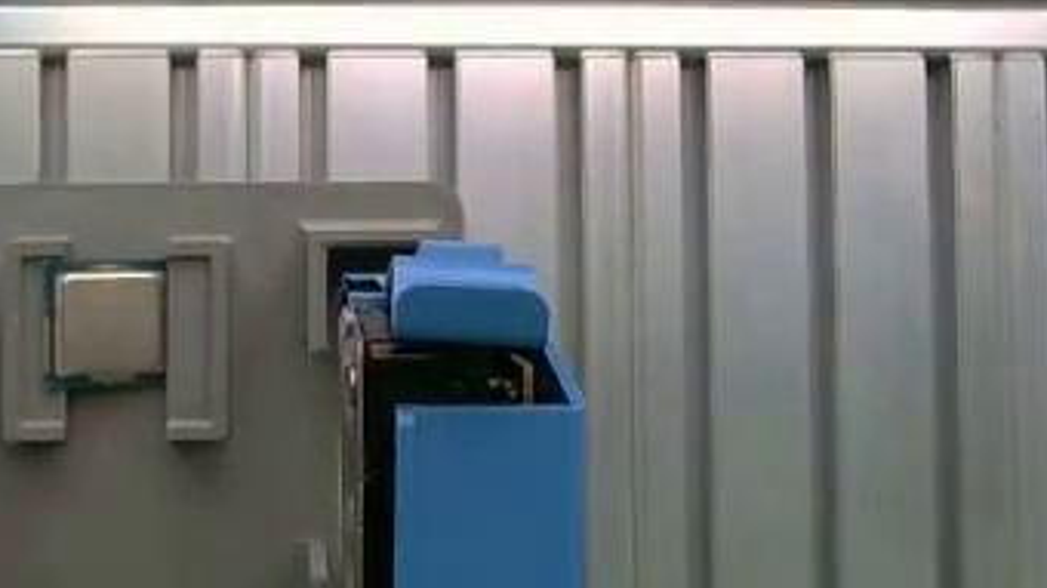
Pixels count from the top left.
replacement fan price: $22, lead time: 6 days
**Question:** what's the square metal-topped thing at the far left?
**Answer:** A CPU

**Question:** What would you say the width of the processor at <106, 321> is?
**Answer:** 32 mm

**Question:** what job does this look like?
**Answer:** Probably handling or assembling computer parts

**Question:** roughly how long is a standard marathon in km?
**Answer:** About 42.2 km

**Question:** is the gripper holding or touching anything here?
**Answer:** No gripper fingers are visible, so I can't see it holding or touching anything.

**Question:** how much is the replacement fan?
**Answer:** $22

